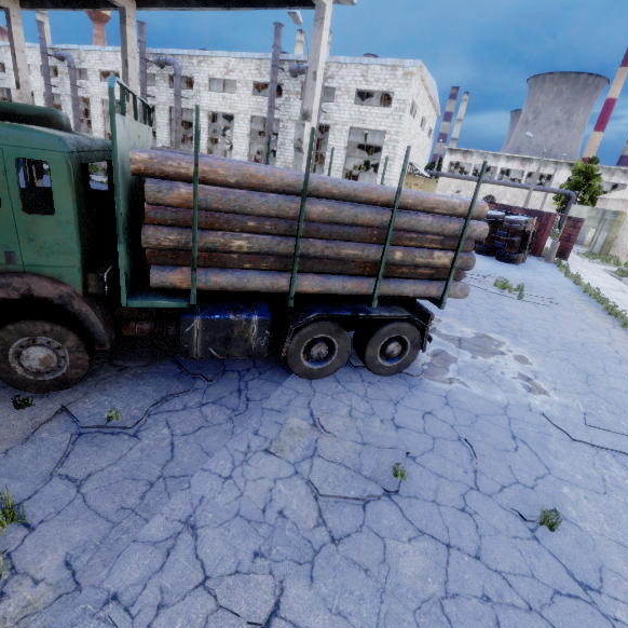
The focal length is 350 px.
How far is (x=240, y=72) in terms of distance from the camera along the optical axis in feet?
92.1

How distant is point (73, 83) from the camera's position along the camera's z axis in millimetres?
33800

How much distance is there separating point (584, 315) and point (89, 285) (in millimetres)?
15944

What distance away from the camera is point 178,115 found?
99.3 ft

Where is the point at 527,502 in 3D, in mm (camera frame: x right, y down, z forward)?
(2865, 2524, 4755)

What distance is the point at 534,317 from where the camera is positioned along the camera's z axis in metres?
12.2

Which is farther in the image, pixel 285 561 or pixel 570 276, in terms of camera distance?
pixel 570 276

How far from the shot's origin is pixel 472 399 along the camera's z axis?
6878mm

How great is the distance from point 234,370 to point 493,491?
4551 millimetres

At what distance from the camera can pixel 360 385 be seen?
22.1 ft

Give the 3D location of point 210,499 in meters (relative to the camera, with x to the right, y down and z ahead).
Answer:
(-1.22, 2.17, 4.14)

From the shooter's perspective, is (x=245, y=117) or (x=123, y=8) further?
(x=245, y=117)

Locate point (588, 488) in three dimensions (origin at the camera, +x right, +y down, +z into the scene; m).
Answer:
(4.05, 2.56, 5.21)

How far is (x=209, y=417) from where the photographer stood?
5356mm

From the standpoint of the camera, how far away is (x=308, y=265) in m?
5.58

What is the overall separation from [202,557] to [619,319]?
54.0 ft

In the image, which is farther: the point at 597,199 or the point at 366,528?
the point at 597,199

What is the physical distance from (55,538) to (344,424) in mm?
3761

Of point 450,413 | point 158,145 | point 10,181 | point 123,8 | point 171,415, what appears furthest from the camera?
point 158,145

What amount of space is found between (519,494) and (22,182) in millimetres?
29893

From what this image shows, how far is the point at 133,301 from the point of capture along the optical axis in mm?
4795

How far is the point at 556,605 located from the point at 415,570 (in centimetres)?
143

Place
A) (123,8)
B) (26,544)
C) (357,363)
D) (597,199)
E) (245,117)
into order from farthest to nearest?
(597,199) → (245,117) → (123,8) → (357,363) → (26,544)
